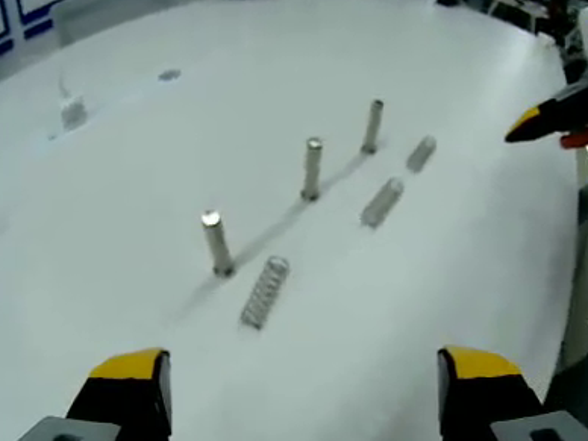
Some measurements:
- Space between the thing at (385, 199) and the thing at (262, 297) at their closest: 74 mm
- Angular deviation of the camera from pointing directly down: 41 deg
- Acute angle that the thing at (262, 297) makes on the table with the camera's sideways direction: 67 deg
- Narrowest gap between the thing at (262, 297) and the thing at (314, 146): 68 mm
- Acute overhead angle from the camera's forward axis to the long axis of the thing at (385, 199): 37 deg
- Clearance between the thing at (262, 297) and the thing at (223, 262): 17 mm
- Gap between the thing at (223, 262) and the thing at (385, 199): 108 mm
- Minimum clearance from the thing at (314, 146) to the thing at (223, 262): 86 mm
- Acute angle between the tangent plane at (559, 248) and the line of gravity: 90 deg
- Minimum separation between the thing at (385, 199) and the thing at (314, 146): 39 mm
